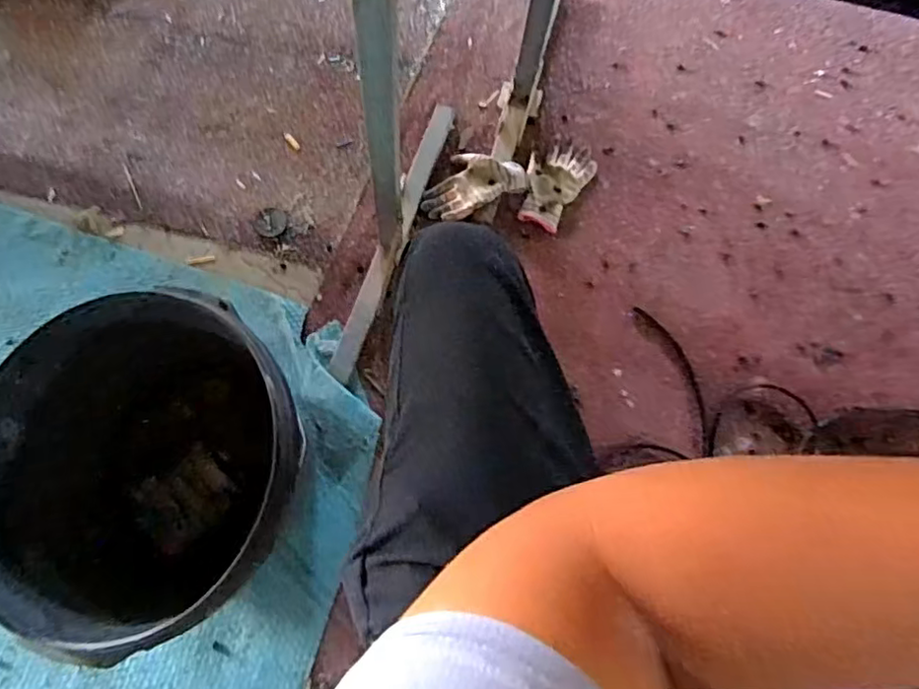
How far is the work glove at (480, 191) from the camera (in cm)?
118.1
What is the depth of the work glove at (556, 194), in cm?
119.6
